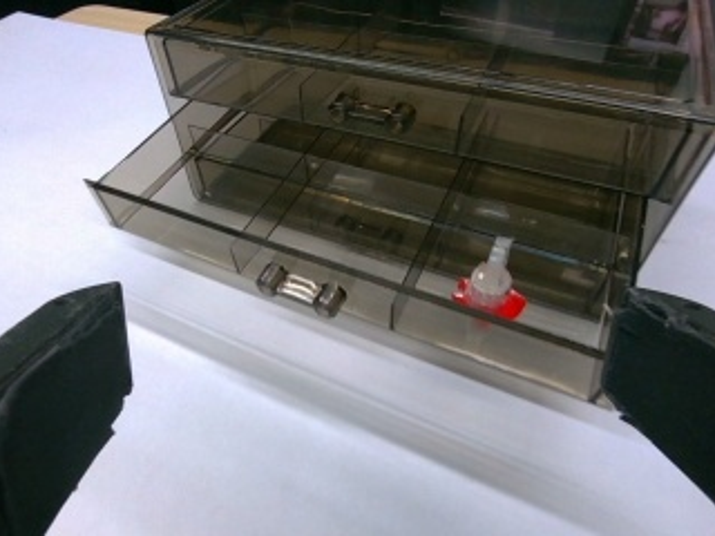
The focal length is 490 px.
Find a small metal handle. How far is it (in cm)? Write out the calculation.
Location: (278, 282)
Endpoints: (263, 275), (340, 304)
Size in pixels = sqrt((340 - 263)**2 + (304 - 275)**2) = 82 px
Real size ~ 3.2 cm
Depth = focal length * real size / size in pixels = 490 * 3.2 / 82 = 19.1 cm
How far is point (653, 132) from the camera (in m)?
0.158
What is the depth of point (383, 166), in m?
0.233
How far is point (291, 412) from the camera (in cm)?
20.3
